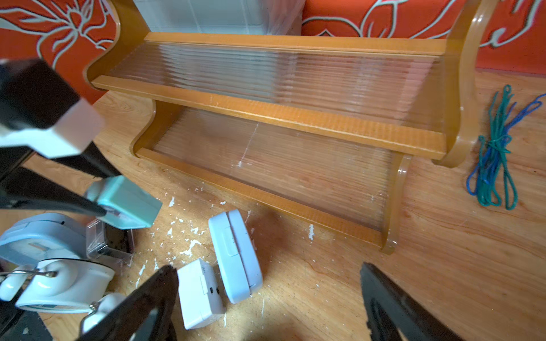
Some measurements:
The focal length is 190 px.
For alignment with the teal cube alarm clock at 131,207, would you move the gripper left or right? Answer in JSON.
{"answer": "left"}

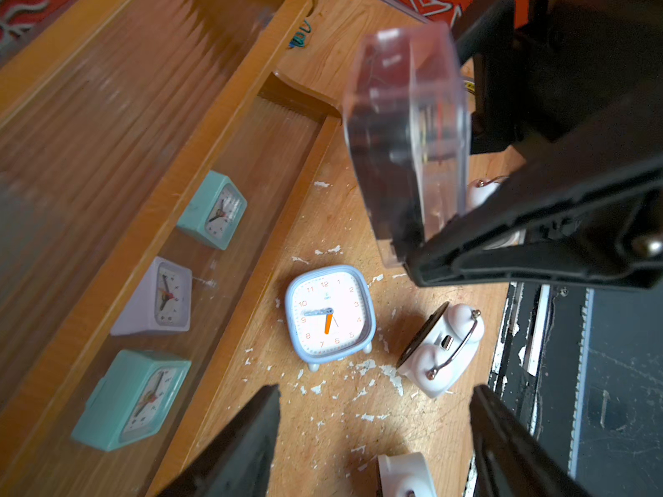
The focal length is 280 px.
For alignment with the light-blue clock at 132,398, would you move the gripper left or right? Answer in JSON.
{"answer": "left"}

